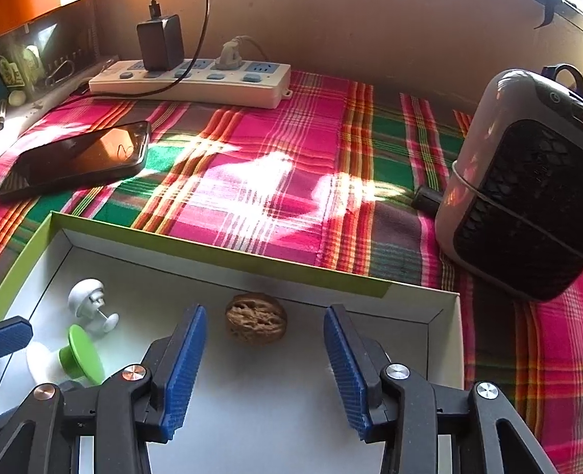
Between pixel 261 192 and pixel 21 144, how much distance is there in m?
0.31

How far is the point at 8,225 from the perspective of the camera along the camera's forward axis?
186 mm

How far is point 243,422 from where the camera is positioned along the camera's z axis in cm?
12.8

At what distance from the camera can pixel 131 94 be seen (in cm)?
31.2

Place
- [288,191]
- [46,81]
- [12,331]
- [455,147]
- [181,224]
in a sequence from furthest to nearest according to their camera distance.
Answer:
[46,81], [455,147], [288,191], [181,224], [12,331]

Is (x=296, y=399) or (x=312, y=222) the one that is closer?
(x=296, y=399)

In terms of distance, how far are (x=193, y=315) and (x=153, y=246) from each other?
2.68 inches

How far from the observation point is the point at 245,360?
14.7cm

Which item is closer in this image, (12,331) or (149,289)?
(12,331)

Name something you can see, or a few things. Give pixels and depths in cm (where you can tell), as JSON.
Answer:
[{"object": "black phone", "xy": [76, 159], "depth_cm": 22.5}, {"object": "small heater", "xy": [535, 192]}, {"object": "small white hook", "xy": [89, 299], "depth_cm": 13.8}, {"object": "walnut", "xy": [257, 325], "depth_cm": 13.6}, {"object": "charger", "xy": [161, 43], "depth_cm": 28.1}]

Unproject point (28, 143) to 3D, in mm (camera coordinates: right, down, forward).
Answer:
(-306, -111, 261)

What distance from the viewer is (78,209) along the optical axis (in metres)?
0.20

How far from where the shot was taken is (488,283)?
0.18m

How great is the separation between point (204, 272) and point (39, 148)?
25.0 centimetres

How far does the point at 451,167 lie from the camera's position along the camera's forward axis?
0.876 ft

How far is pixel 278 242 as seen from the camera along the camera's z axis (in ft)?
0.64

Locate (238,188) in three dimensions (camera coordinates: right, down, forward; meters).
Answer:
(-0.038, -0.035, 0.223)

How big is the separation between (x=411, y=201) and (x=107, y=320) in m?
0.22
